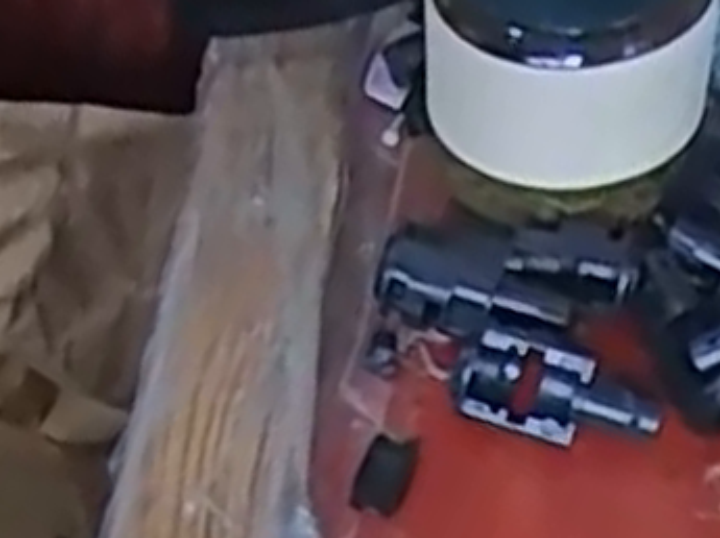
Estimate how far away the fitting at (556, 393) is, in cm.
39.4
